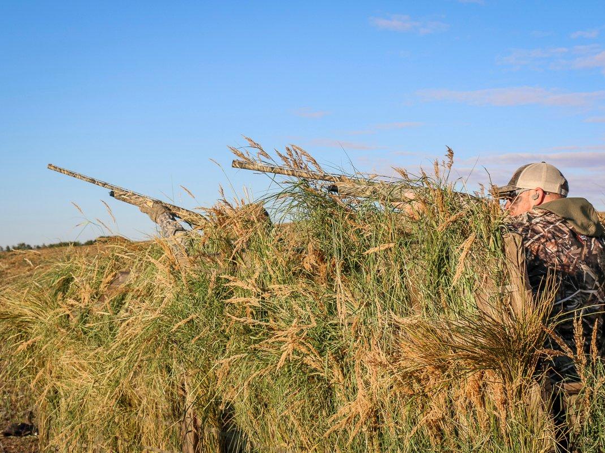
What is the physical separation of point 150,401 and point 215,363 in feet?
3.22

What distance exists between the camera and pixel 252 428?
13.9ft

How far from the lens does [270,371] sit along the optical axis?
4009 mm

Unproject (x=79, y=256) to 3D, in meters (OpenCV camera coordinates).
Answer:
(-2.71, 0.37, 6.80)

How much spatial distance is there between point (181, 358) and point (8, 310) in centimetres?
325

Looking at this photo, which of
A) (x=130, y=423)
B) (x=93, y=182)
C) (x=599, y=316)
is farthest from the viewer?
(x=93, y=182)

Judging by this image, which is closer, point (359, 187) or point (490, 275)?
point (490, 275)

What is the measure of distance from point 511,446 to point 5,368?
6191 millimetres

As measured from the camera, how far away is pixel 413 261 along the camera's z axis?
3665mm

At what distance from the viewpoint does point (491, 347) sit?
9.57 ft

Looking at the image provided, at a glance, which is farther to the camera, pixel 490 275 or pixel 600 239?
pixel 600 239

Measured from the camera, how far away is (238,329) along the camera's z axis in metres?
4.28

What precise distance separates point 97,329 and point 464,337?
13.4 ft

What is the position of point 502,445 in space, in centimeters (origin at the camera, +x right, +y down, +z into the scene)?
(111, 122, 306)

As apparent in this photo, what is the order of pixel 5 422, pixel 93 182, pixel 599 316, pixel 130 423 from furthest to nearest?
pixel 93 182 → pixel 5 422 → pixel 130 423 → pixel 599 316

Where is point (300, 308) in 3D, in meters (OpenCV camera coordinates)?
(-0.02, 0.58, 3.91)

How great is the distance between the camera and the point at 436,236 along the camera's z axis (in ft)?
11.9

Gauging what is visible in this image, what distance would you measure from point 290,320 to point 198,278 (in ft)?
3.25

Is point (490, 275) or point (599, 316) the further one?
point (599, 316)

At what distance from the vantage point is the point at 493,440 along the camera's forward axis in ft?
10.1

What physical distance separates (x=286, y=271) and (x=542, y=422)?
1.99 m

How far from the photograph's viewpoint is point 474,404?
10.3ft

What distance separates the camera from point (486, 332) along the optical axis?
9.58ft
